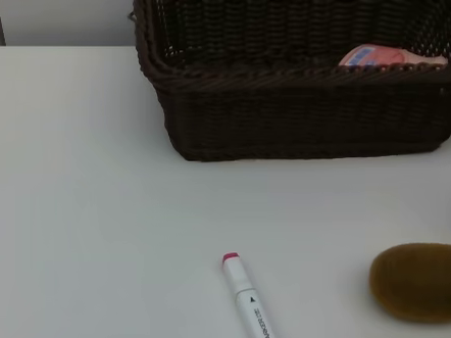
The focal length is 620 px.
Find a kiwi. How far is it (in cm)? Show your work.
Pixel: (419, 283)
Endpoints: (415, 243), (415, 322)
Span in pixels = 322 - 243 = 79 px
Physical span: about 5.7 cm
Depth = focal length * physical span / span in pixels = 620 * 5.7 / 79 = 44.7 cm
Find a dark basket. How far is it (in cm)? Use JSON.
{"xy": [300, 113], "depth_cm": 50.4}
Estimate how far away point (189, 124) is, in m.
0.51
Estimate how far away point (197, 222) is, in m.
0.50
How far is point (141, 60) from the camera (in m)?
0.48
